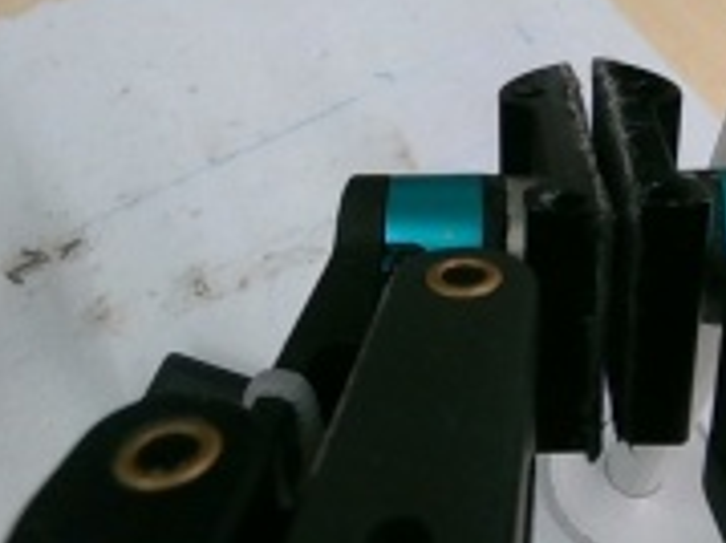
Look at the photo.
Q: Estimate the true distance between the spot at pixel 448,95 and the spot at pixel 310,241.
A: 93 mm
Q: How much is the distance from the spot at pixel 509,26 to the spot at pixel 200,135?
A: Just about 150 mm.
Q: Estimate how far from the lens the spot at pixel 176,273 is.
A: I'd say 369 mm.
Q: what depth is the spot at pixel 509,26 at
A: About 408 mm from the camera.
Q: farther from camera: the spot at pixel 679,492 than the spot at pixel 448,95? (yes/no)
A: no
